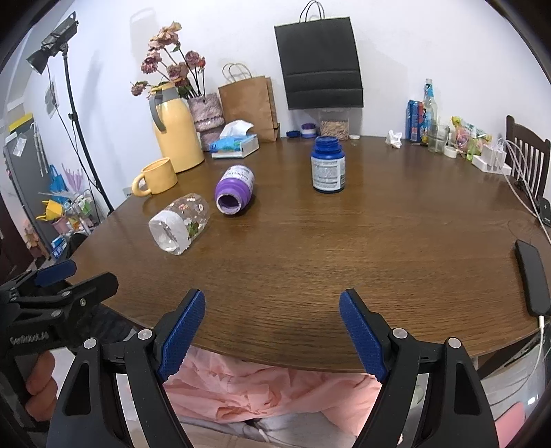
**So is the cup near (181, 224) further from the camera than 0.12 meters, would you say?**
Yes

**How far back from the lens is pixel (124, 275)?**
Approx. 0.284 meters

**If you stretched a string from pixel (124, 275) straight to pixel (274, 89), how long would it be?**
Approx. 0.775 meters

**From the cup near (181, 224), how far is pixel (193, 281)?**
Approx. 0.085 meters

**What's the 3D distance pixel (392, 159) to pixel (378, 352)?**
Approx. 0.567 meters

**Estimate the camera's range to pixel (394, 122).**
Approx. 0.639 meters

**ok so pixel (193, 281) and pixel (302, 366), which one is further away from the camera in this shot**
Pixel (193, 281)

